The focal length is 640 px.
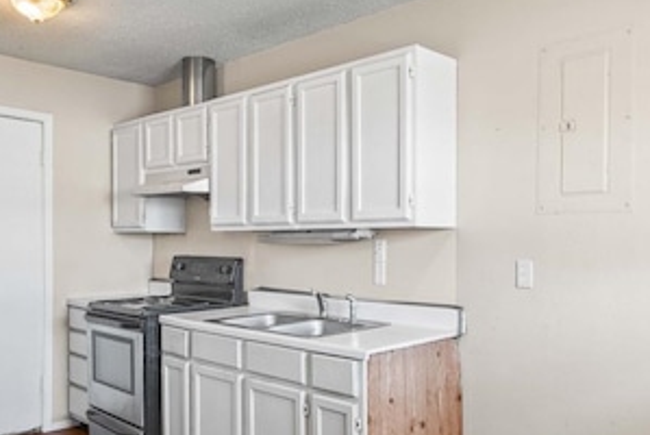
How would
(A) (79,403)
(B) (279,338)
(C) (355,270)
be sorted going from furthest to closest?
(A) (79,403) > (C) (355,270) > (B) (279,338)

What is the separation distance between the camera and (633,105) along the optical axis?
2.39 meters

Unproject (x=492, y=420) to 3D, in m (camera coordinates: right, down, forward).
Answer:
(0.76, 0.92, 2.76)

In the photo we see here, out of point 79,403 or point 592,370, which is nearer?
point 592,370

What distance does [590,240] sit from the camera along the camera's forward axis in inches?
97.8

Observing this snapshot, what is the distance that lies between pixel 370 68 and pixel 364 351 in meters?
1.30

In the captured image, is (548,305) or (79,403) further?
(79,403)

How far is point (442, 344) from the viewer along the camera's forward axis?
9.39 feet

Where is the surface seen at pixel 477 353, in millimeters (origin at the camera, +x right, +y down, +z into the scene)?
(703, 626, 2843)

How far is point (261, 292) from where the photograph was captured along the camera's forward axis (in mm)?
3956

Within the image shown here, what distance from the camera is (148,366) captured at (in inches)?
140

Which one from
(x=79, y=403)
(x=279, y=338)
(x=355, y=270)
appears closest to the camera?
(x=279, y=338)

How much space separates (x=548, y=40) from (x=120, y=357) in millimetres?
2816

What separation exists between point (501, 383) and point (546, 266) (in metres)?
0.57

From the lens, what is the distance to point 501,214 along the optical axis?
279 cm

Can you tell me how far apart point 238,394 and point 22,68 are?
2770 millimetres

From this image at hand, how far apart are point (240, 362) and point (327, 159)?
1058mm

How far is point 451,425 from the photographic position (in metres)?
2.85

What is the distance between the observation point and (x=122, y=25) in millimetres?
3688

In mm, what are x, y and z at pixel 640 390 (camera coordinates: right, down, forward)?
(1199, 657, 2297)

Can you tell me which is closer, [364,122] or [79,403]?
[364,122]

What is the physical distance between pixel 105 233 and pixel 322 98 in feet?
7.69

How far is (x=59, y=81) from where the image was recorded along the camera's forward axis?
4.61 meters
